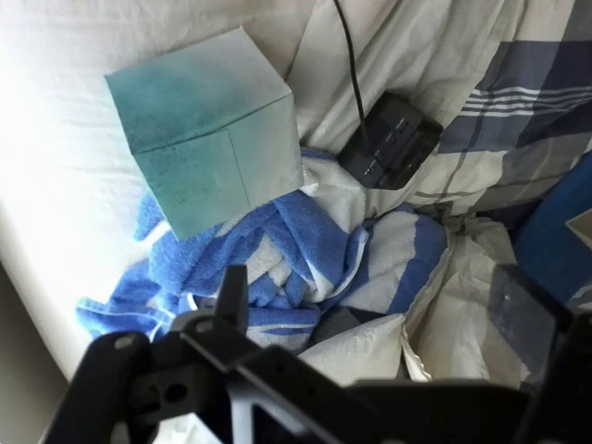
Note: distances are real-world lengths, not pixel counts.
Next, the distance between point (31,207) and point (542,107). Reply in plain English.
approx 24.9 inches
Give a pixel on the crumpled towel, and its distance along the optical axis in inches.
(288,247), 22.3 inches
